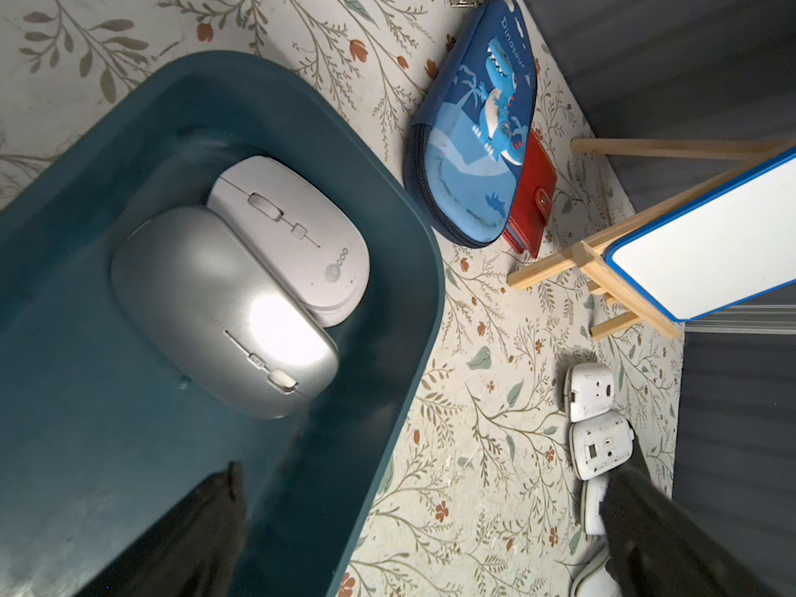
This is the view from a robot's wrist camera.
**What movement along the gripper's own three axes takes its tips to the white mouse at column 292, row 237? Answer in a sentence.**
Relative to the gripper's fingertips, the white mouse at column 292, row 237 is positioned 6.4 cm left, 0.8 cm up and 12.6 cm forward.

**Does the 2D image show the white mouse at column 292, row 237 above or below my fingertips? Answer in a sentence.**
In the 2D image, the white mouse at column 292, row 237 is above the fingertips.

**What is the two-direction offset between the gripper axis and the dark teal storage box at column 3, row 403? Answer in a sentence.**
In gripper coordinates, pointing the fingers straight at the dark teal storage box at column 3, row 403 calls for a shift of 15.5 cm left and 2.2 cm down.

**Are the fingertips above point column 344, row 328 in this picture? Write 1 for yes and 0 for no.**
0.

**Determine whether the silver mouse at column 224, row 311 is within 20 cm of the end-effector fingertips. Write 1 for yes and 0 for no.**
1

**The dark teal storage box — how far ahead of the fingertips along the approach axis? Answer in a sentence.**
The axial distance from the jaws to the dark teal storage box is 4.9 cm.

